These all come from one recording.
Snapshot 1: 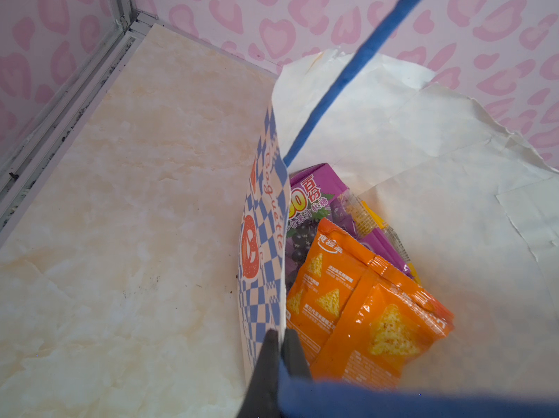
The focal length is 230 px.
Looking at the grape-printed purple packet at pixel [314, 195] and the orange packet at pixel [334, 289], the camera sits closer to the orange packet.
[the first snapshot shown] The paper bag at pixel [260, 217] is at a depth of 124 mm.
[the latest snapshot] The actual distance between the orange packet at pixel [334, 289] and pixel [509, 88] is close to 577 mm.
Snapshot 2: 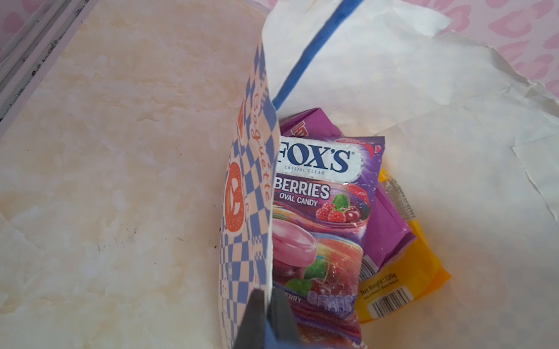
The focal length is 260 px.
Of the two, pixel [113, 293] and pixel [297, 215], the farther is pixel [113, 293].
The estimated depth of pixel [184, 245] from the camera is 318 mm.
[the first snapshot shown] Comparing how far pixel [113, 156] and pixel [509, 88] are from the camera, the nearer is pixel [113, 156].
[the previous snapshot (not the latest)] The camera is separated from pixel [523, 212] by 216 mm.
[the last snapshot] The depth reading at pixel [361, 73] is 214 mm.
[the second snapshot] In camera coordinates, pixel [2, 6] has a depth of 315 mm.
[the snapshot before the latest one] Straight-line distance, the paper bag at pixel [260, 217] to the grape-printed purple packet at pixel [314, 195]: 154 mm.
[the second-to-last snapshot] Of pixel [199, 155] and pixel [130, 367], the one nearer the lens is pixel [130, 367].
